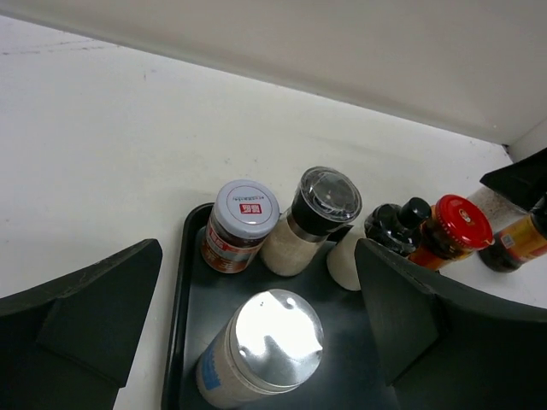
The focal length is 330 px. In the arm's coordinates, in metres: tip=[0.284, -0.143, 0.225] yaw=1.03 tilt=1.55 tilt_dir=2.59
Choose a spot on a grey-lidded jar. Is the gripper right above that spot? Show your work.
Grey-lidded jar: pixel (267, 352)
Where the gripper would land: (183, 359)
Gap right in the image ≈ 0.029 m
Gap up in the image ≈ -0.026 m, after correcting for the viewing angle (in raw pixels, the point is above the landing spot)
Image right, in the arm's axes = (cos(yaw), sin(yaw)) = (cos(1.03), sin(1.03)) = (0.515, 0.857)
Image up, in the arm's axes = (-sin(yaw), cos(yaw)) = (-0.857, 0.515)
Move = gap right × image right + gap up × image up = 0.029 × (0.515, 0.857) + (-0.026) × (-0.857, 0.515) = (0.037, 0.011) m
New position = tip + move = (0.284, -0.143) + (0.037, 0.011) = (0.321, -0.132) m
Length of the move = √(0.037² + 0.011²) = 0.039 m
Lined up (within 0.02 m)? 0.039 ≥ 0.02, so no
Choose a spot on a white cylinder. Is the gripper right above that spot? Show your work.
White cylinder: pixel (340, 258)
Where the gripper would land: (183, 359)
Gap right in the image ≈ 0.159 m
Gap up in the image ≈ 0.118 m
Image right, in the arm's axes = (cos(yaw), sin(yaw)) = (cos(1.03), sin(1.03)) = (0.515, 0.857)
Image up, in the arm's axes = (-sin(yaw), cos(yaw)) = (-0.857, 0.515)
Move = gap right × image right + gap up × image up = 0.159 × (0.515, 0.857) + 0.118 × (-0.857, 0.515) = (-0.019, 0.197) m
New position = tip + move = (0.284, -0.143) + (-0.019, 0.197) = (0.265, 0.054) m
Length of the move = √((-0.019)² + 0.197²) = 0.198 m
Lined up (within 0.02 m)? 0.198 ≥ 0.02, so no
